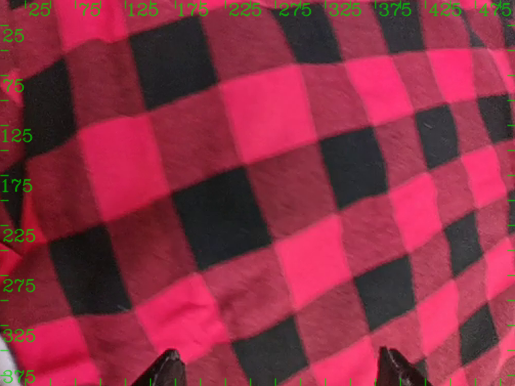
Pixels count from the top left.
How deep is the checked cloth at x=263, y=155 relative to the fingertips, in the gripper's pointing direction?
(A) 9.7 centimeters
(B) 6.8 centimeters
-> A
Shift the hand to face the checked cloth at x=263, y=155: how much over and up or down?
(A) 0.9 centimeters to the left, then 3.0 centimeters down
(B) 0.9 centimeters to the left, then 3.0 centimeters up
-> B
